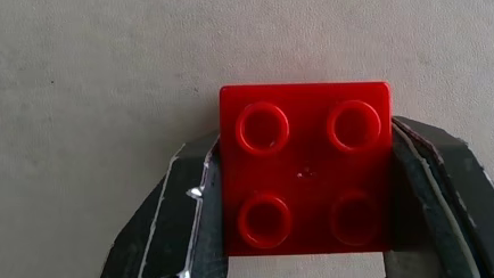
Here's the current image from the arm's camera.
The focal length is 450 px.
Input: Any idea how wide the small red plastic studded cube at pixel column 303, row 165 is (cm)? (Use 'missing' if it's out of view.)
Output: 3.0
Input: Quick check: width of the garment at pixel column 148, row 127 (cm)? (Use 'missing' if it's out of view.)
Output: missing
